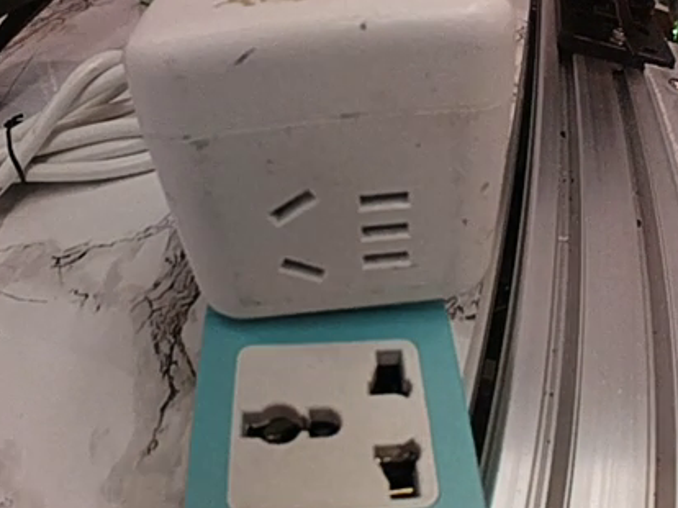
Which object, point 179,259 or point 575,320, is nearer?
point 575,320

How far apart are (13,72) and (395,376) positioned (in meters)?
0.316

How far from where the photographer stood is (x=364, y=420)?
0.287 feet

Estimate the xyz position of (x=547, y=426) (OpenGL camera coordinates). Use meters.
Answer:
(0.050, -0.041, -0.122)

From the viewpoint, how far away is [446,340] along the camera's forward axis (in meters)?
0.099

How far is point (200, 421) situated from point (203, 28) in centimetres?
6.1

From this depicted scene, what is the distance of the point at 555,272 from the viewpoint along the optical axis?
0.158 m

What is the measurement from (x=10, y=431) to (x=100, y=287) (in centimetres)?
5.2

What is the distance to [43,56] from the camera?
0.992 ft

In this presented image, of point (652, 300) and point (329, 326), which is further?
point (652, 300)

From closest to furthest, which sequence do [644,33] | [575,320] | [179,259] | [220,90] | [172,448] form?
[220,90] < [172,448] < [575,320] < [179,259] < [644,33]

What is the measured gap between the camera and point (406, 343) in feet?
0.323

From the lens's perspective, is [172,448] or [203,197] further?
[172,448]

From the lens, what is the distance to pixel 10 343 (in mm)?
143

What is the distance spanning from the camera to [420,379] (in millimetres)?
93

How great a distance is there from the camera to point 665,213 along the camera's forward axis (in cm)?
17.8

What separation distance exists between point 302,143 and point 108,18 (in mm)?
338

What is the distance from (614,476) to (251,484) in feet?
0.283

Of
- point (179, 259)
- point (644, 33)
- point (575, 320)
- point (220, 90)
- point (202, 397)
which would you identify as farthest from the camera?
point (644, 33)

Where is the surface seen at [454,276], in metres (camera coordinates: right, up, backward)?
(0.020, -0.004, -0.097)

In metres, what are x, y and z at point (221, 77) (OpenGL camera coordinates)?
(-0.015, 0.023, -0.070)

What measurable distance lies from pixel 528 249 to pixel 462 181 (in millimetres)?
91

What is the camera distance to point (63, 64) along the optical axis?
0.287 meters
